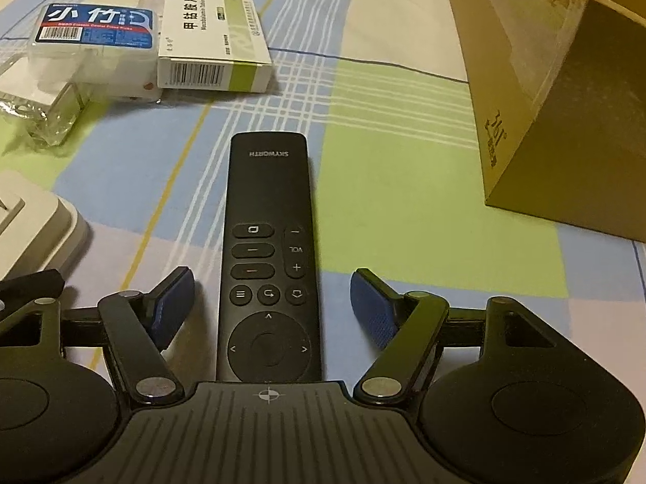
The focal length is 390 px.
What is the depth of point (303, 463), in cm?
4.1
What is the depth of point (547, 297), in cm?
15.3
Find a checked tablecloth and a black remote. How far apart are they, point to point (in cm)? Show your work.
Checked tablecloth: at (372, 95), depth: about 24.6 cm
Black remote: at (269, 255), depth: about 14.6 cm
Gap across the image: about 11.0 cm
Depth gap = 24.6 - 14.6 = 10.0 cm
Total distance = sqrt(gap across the image^2 + depth gap^2) = sqrt(11.0^2 + 10.0^2) = 14.9 cm
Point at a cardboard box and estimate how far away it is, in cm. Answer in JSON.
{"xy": [568, 85], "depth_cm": 12.0}
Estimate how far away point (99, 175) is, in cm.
20.6
